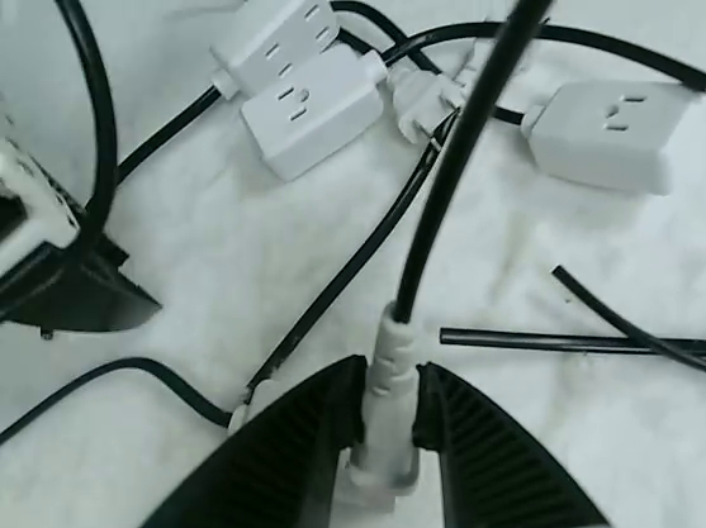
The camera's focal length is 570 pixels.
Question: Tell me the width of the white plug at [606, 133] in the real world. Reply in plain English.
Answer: Best guess: 34 millimeters.

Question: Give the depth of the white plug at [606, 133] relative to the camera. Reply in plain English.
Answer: The white plug at [606, 133] sits about 176 millimeters away.

